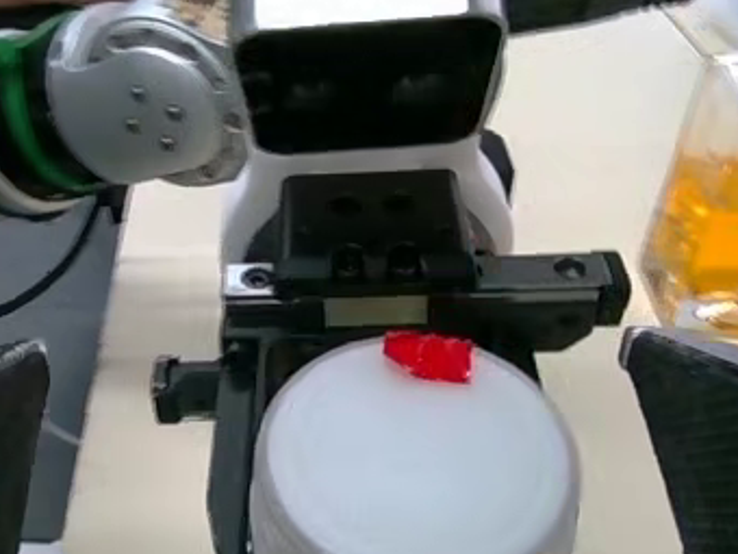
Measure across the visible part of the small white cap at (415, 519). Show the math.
Physical size ≈ 3.4 cm
Endpoints: (253, 502), (574, 536)
Size in pixels = √((574 − 253)² + (536 − 502)²) = 323 px
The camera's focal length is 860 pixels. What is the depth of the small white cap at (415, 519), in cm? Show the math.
Depth = focal length × physical size / size in pixels = 860 × 3.4 / 323 = 9.1 cm
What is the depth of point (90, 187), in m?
0.289
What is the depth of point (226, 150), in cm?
26.8
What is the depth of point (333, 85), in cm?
13.4
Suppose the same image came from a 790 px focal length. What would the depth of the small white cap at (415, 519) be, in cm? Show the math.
Depth = focal length × physical size / size in pixels = 790 × 3.4 / 323 = 8.3 cm
